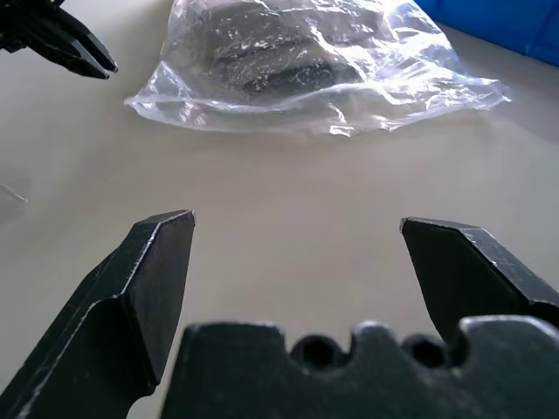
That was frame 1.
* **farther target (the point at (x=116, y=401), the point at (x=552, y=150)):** The point at (x=552, y=150)
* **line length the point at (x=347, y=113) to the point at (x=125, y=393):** 23.8 cm
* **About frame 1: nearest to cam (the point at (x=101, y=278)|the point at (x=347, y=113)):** The point at (x=101, y=278)
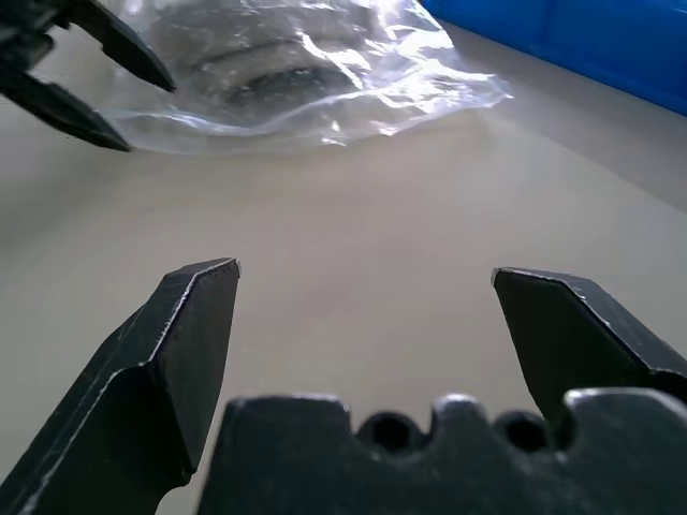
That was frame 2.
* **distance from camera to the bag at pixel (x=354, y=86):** 29.9 cm
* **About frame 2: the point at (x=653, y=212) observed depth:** 23.3 cm
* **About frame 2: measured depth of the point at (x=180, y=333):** 6.6 cm
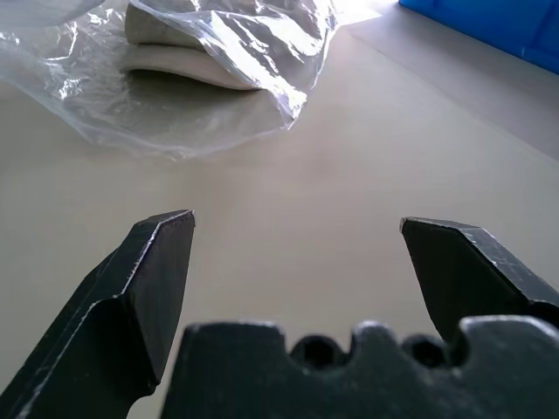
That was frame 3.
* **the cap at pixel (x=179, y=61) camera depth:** 26.0 cm
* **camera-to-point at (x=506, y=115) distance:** 26.8 cm
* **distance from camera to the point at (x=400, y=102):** 28.4 cm
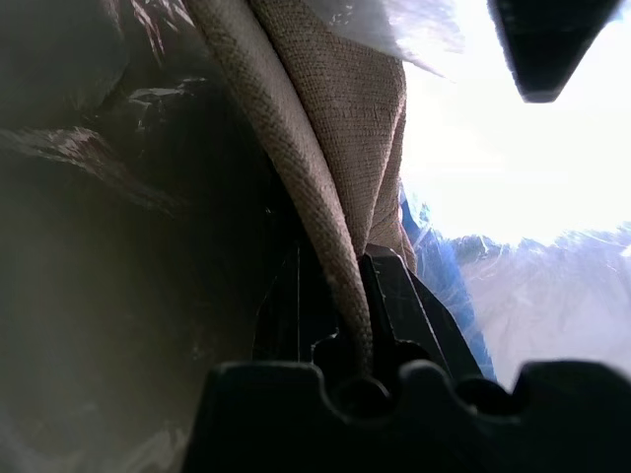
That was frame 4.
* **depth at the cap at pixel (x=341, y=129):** 7.8 cm
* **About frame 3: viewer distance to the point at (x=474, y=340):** 5.0 cm
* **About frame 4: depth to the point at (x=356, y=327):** 6.5 cm
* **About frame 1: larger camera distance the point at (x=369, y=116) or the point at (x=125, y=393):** The point at (x=369, y=116)
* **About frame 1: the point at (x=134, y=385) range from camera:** 6.6 cm
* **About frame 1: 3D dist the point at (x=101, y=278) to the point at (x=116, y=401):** 2.2 cm
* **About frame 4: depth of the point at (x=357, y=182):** 8.1 cm
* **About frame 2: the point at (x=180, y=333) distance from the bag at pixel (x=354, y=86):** 27.1 cm
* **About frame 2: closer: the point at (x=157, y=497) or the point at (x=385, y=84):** The point at (x=157, y=497)
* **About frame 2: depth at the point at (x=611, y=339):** 6.3 cm
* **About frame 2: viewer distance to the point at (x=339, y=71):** 30.1 cm
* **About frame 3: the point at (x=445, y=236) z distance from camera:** 7.8 cm
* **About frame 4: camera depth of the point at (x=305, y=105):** 7.4 cm
